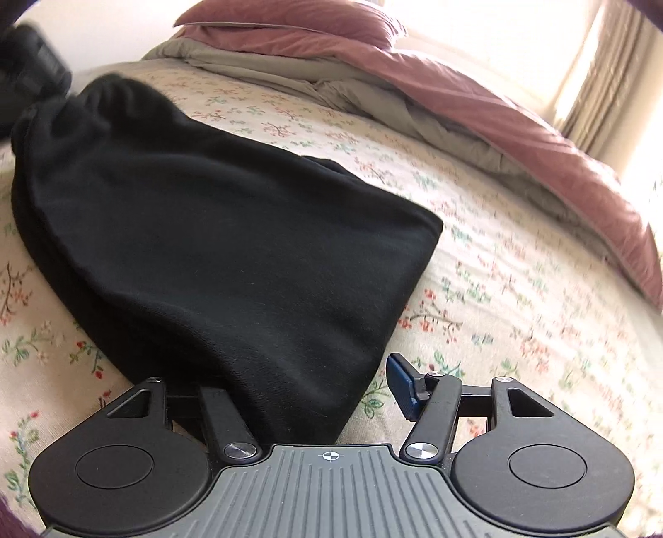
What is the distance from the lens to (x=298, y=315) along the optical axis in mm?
140

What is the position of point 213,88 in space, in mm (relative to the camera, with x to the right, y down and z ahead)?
(-232, -394, 490)

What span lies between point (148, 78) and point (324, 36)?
421mm

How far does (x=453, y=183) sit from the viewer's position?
460 mm

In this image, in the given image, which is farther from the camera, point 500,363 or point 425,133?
point 425,133

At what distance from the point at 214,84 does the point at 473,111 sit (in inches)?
21.67

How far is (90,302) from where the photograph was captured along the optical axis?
11.4 cm

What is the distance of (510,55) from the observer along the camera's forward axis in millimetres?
1496

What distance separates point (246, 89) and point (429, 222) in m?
0.534

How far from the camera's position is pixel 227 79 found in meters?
0.589

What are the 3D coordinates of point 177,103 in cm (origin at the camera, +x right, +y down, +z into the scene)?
(-25.4, -30.6, 40.2)

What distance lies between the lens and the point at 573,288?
0.354 m

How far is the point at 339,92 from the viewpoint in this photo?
0.587 metres

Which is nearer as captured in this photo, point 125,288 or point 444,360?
point 125,288

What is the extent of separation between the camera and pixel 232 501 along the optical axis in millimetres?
42

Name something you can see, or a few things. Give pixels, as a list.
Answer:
- bright window (525, 48)

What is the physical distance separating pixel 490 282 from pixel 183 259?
27.4cm

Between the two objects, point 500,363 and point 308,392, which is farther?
point 500,363
